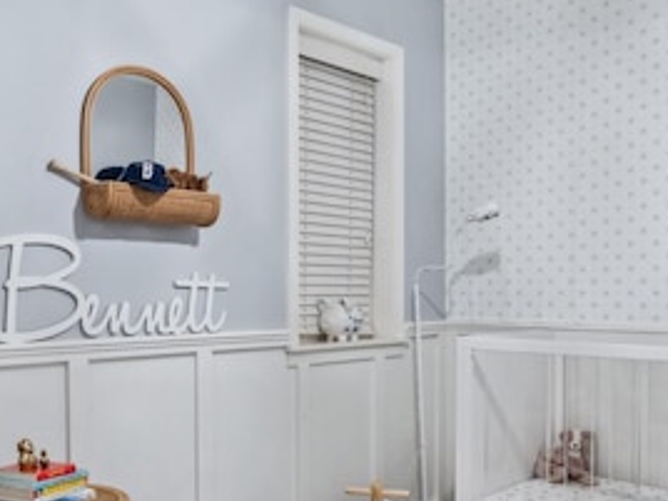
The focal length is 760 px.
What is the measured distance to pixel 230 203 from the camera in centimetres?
269

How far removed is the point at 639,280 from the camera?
3.07 m

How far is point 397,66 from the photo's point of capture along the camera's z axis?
344cm

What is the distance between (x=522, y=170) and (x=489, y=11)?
76 cm

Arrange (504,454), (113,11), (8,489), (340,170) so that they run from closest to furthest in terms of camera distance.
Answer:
1. (8,489)
2. (113,11)
3. (504,454)
4. (340,170)

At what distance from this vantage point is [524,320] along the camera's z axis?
11.1 feet

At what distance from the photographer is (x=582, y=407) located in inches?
108

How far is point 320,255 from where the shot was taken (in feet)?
10.6

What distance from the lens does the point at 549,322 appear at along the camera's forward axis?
3.29m

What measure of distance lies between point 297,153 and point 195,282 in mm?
709

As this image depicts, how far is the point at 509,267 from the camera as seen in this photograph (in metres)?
3.44

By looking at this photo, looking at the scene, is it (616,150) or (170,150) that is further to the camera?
(616,150)

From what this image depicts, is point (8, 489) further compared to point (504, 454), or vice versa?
point (504, 454)

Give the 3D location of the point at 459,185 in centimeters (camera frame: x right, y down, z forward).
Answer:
(59, -30, 363)

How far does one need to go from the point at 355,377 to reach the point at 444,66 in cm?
158

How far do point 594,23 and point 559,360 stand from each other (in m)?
1.44

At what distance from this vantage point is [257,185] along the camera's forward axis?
9.12 ft

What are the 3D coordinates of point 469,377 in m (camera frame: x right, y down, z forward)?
(0.50, 0.47, 2.78)

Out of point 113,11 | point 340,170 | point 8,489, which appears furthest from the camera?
point 340,170

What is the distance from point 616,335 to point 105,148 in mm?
2105

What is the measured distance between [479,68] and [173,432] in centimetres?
220

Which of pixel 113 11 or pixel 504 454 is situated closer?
pixel 113 11

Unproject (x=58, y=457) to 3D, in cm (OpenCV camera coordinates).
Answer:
(-81, 61, 215)
